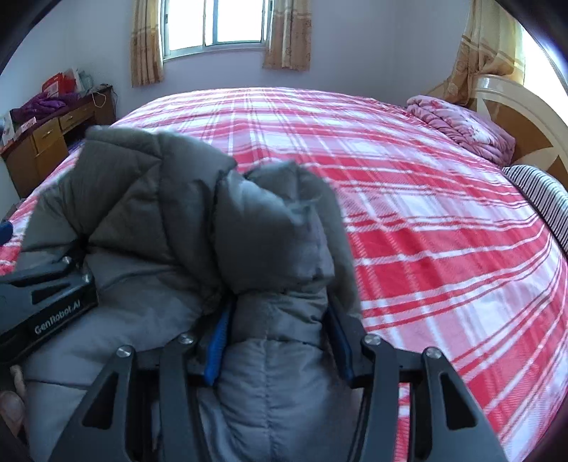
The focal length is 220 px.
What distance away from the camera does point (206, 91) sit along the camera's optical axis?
0.89m

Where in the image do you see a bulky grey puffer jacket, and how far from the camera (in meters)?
(170,220), 0.097 meters

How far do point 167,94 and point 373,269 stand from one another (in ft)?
7.36

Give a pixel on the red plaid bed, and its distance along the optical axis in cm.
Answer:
(408, 213), 22.7 cm

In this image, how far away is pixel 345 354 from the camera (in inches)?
2.79

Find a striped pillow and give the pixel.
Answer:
(543,198)

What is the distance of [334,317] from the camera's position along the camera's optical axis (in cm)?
9.2

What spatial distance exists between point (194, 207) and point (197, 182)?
1.3cm

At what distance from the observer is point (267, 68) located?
1.47 metres

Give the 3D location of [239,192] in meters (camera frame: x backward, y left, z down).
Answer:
(-0.101, 0.018, -0.024)

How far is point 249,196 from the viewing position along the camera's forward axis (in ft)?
0.33

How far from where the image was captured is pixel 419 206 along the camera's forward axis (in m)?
0.24

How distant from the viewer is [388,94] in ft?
5.26

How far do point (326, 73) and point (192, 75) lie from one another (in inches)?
47.81

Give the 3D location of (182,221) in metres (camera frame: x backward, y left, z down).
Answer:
(-0.098, 0.046, -0.010)

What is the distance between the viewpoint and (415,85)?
1.45m

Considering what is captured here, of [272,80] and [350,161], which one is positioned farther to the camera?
[272,80]

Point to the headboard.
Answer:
[514, 106]

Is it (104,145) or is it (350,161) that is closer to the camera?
(104,145)

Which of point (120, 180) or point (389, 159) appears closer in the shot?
point (120, 180)

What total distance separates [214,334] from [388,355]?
2.60 inches

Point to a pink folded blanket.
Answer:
[461, 124]
